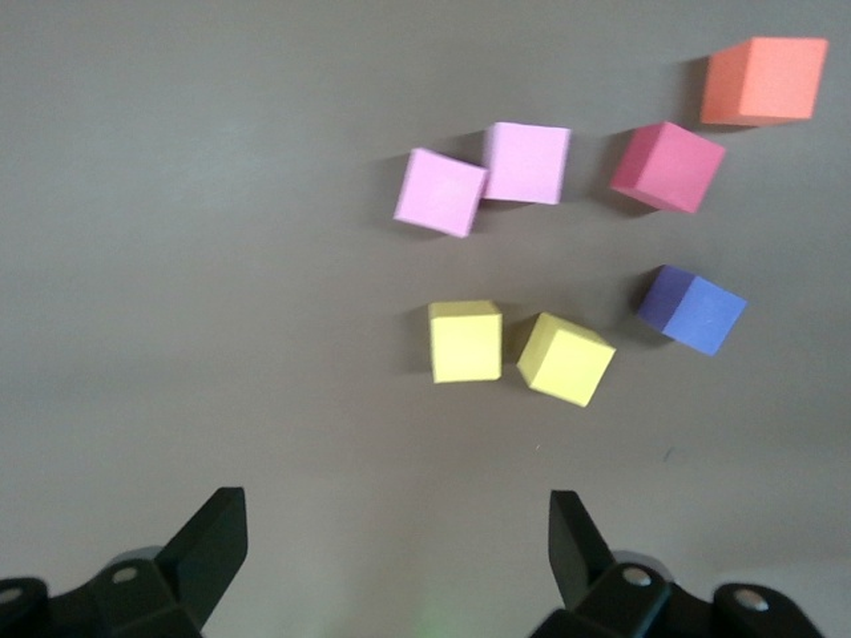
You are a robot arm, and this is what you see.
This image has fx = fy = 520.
The purple foam cube located at (693, 311) is the target. Which way does the yellow block located at (565, 358) have to move in the image to reach it, right or left? right
hey, is the purple block located at (442, 189) to the right of the gripper right now? Yes
In the wrist camera image, which vertical direction is the yellow block located at (565, 358) from the purple block located at (442, 189)? Reply with down or up. down
Looking at the picture, is the purple foam cube located at (693, 311) down or up from the purple block located at (442, 189)? Just say which. down
